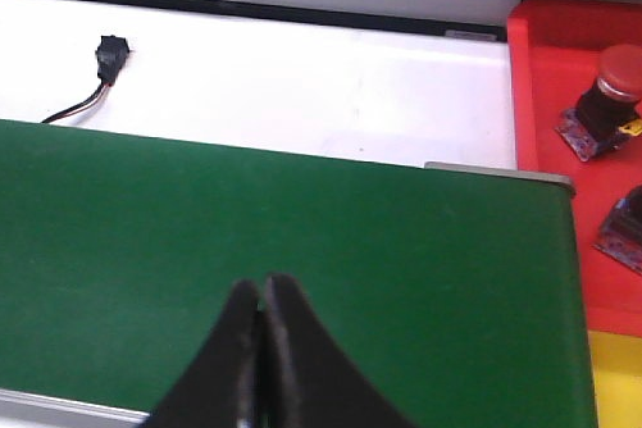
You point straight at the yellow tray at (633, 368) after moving 8 in to the right and 6 in down.
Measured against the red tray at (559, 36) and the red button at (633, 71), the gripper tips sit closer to the red button.
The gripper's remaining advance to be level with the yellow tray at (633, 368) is 7 in.
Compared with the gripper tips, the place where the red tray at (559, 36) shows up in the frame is higher.
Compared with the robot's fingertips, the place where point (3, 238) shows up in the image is higher.
